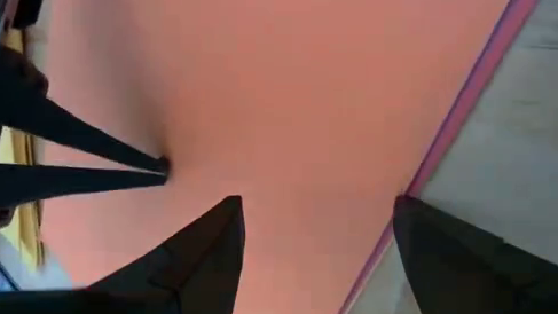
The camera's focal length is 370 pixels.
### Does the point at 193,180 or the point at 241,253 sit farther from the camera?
The point at 193,180 is the farther one.

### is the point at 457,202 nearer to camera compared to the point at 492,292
Nope.

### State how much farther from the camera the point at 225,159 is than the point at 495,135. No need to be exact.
7 cm.

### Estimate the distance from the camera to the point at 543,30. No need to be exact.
Its depth is about 8 cm.

